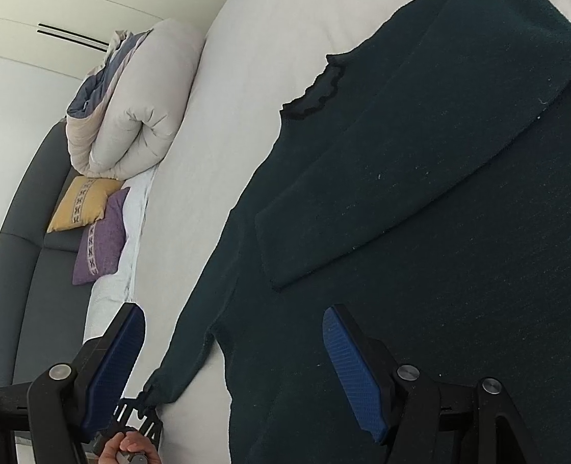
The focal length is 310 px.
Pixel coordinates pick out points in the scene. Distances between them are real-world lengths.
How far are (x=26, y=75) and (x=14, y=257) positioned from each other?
77.69 inches

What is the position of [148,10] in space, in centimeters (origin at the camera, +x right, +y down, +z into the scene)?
(-110.0, -194.9, 205.9)

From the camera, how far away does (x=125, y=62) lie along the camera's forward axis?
124.7 cm

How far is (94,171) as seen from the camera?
150.7 centimetres

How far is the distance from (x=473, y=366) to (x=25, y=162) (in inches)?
106.54

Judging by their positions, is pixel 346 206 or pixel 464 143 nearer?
pixel 464 143

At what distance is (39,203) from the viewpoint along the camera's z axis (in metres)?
1.567

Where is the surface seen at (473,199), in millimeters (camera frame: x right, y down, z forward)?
(143, -24, 206)

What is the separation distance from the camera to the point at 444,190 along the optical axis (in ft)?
0.750

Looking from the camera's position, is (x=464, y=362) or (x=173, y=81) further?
(x=173, y=81)

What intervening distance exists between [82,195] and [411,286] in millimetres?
1815

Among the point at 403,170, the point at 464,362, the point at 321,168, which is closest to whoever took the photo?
the point at 464,362

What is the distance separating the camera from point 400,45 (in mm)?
288

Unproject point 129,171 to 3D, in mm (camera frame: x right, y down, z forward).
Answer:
(-818, -328, 1501)

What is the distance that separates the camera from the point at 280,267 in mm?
375

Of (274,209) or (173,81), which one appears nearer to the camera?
(274,209)

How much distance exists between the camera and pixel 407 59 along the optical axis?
27.1 cm

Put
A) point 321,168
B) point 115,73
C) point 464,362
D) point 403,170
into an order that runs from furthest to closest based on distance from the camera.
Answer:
point 115,73
point 321,168
point 403,170
point 464,362

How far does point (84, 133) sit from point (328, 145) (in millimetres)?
1351

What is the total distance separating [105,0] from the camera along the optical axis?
182.7 centimetres

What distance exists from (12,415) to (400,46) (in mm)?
404

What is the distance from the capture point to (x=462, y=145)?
215mm

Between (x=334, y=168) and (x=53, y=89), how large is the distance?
10.124 feet
